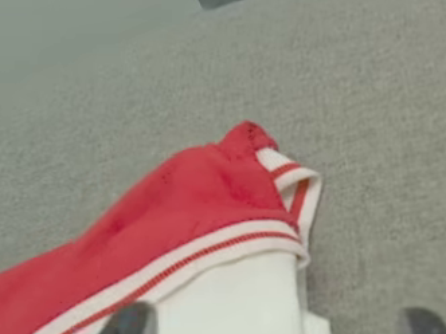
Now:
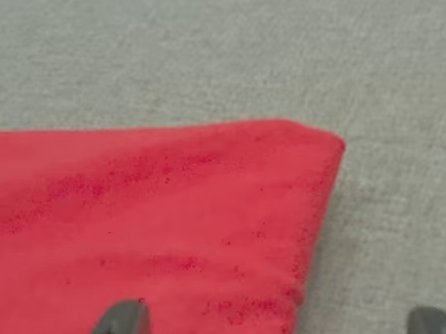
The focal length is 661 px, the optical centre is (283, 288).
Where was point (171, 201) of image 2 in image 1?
out of view
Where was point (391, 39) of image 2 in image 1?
out of view
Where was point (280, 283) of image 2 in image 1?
out of view
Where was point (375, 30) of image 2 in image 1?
out of view
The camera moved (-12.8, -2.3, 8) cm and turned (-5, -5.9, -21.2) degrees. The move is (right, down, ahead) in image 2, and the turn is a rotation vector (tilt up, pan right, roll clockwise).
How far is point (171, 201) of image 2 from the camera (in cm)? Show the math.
In image 1: out of view, so can't triangulate
Estimated depth ~ 14.0 cm
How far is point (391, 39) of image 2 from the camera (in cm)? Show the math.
In image 1: out of view, so can't triangulate
Estimated depth ~ 20.9 cm
